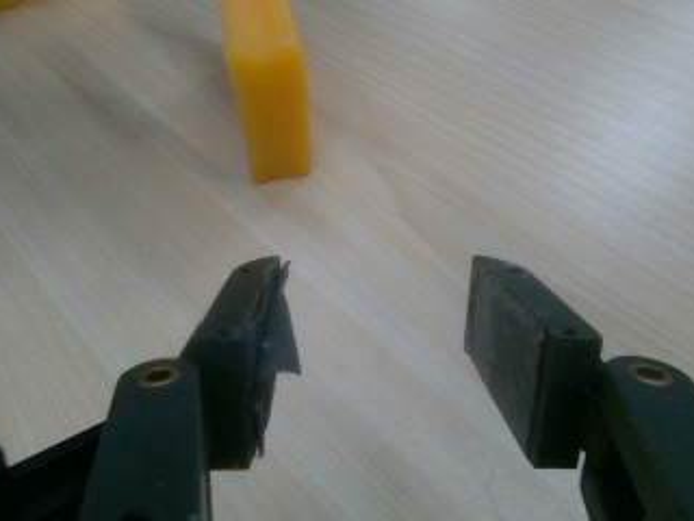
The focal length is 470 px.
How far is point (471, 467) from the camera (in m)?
0.159
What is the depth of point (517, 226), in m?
0.214
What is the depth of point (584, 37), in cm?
28.8
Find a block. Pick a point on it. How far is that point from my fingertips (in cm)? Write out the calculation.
Where the fingertips would meet: at (370, 287), depth: about 11.2 cm
Block: at (270, 87), depth: about 19.3 cm
Forward = object depth - fingertip depth = 19.3 - 11.2 = 8.1 cm
Right of the fingertips: about -3.5 cm
Down from the fingertips: about -7.7 cm
Total distance = sqrt(forward^2 + right^2 + down^2) = sqrt(8.1^2 + (-3.5)^2 + (-7.7)^2) = 11.7 cm
